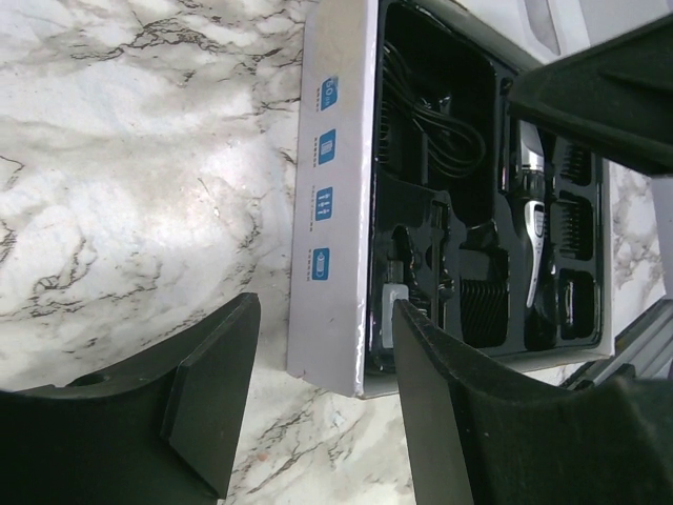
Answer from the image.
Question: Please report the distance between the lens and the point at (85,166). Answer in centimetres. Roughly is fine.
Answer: It's 17 cm away.

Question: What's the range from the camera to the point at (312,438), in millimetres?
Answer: Its depth is about 233 mm.

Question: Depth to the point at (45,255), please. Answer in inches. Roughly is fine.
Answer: Looks like 6 in.

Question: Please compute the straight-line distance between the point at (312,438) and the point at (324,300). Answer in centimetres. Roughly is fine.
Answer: The distance is about 9 cm.

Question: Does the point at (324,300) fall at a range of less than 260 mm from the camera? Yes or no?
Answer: yes

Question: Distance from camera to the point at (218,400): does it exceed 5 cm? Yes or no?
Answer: yes

